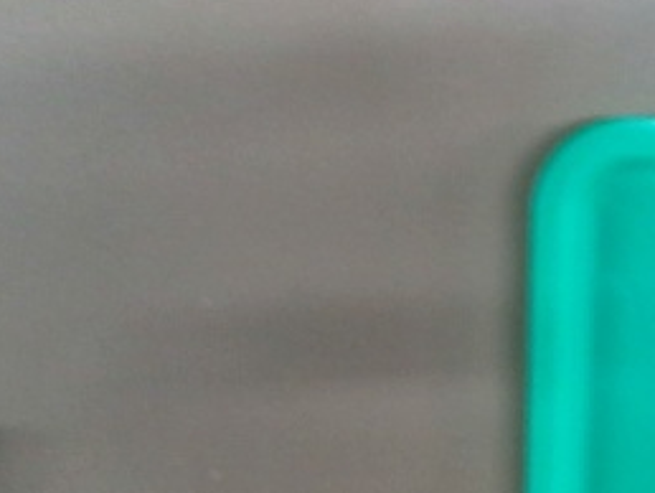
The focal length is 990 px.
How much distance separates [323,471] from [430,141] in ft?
0.515

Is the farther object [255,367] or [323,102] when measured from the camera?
[255,367]

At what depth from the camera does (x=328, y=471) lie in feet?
1.459

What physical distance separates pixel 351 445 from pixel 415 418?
1.27 inches

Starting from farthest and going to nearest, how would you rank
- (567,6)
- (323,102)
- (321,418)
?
(321,418), (323,102), (567,6)

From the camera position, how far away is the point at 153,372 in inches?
17.74

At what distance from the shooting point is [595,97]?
0.379 meters

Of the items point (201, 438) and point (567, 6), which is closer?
point (567, 6)

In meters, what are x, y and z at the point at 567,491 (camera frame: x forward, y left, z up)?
(0.411, -0.103, -0.106)

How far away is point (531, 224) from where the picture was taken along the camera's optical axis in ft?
1.228

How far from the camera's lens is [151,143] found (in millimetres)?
425

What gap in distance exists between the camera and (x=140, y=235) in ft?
1.429

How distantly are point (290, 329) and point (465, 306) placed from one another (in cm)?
7.6

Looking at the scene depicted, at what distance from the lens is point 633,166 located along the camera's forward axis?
0.376 metres

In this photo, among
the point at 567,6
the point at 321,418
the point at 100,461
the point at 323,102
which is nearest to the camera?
the point at 567,6

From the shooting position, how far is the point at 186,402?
45.1 centimetres

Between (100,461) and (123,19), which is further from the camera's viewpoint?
(100,461)

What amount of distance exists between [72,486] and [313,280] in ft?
0.514

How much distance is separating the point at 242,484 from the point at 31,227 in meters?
0.142

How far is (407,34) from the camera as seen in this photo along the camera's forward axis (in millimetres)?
390

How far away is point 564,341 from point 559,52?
0.372ft

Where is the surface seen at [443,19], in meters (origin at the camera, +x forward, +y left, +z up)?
(0.385, -0.045, 0.086)

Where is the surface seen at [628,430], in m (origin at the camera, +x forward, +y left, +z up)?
(0.410, -0.130, -0.080)
